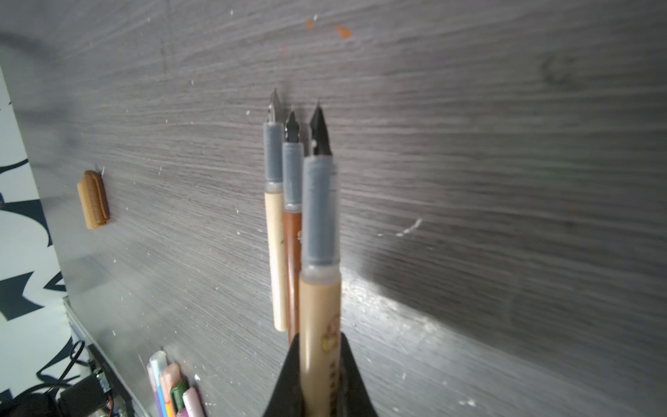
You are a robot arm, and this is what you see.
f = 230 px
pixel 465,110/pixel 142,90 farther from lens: Pixel 142,90.
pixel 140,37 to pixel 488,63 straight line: 234 mm.
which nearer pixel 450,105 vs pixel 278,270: Pixel 450,105.
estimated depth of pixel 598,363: 74 mm.
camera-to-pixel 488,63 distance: 74 mm.
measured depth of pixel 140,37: 179 mm.
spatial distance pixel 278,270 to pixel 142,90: 185 mm.
